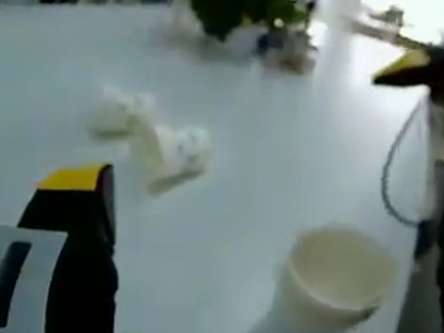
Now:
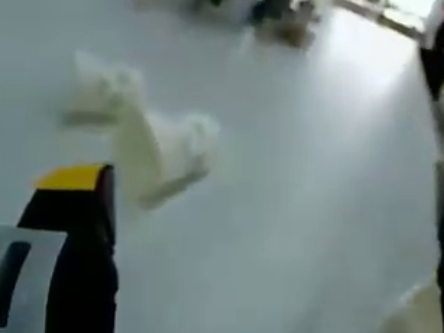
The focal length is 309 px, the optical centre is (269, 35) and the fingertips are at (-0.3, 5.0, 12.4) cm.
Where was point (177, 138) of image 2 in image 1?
[175, 143]
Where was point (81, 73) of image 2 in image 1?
[104, 100]
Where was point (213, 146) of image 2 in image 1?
[205, 149]
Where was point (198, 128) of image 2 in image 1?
[192, 134]
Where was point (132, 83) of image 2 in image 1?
[145, 106]
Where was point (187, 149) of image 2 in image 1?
[182, 152]
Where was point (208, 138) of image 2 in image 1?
[201, 142]
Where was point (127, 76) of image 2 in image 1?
[142, 100]
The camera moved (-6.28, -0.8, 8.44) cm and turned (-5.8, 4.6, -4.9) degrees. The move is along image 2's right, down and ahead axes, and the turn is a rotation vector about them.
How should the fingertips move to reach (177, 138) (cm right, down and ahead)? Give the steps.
Match in image 1: (175, 143)
Lens distortion: too large to triangulate
Depth by eye ~ 22.4 cm
Right of the camera ~ -7.1 cm
Down from the camera ~ 8.0 cm
From the fingertips = (right, down, depth) - fingertips = (-7.1, 8.0, 22.4) - (-0.3, 5.0, 12.4) = (-6.8, 3.0, 10.0) cm
Between the fingers? no
